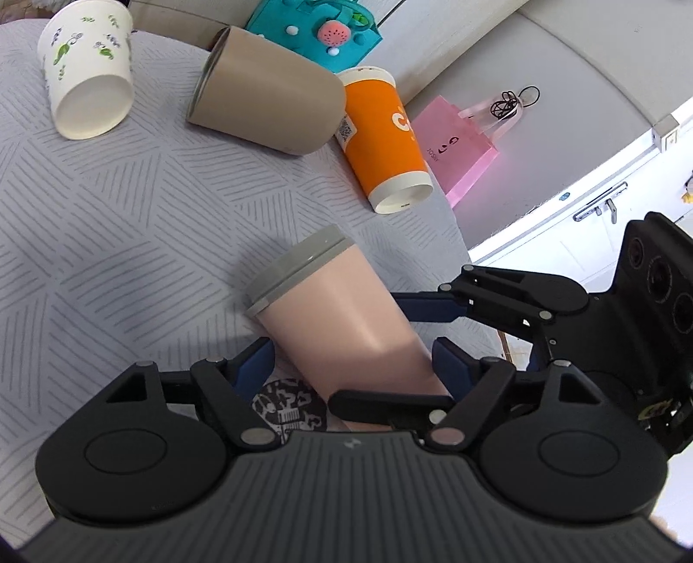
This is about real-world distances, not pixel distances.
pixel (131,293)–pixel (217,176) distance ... 0.099 metres
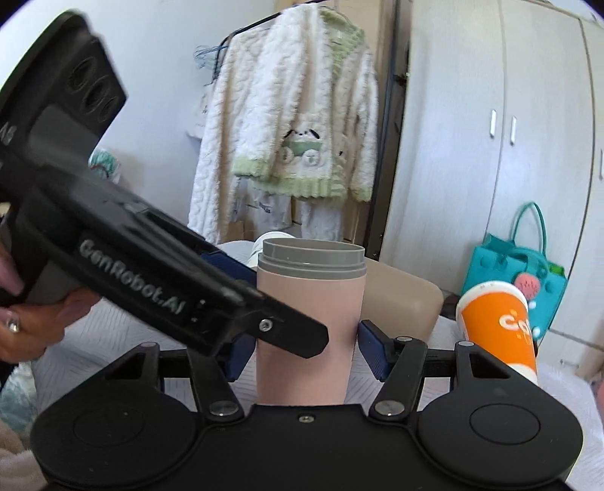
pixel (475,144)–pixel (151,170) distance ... 1.393 metres
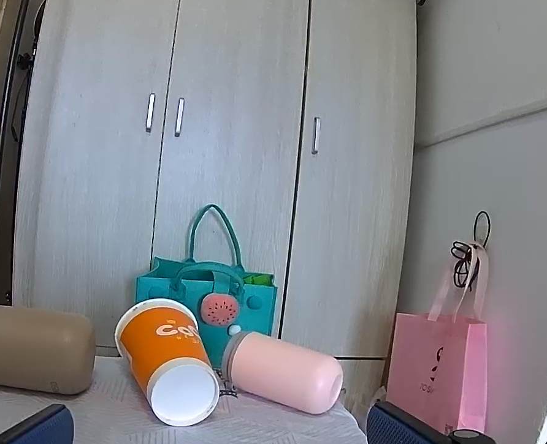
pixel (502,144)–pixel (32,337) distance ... 0.972 metres
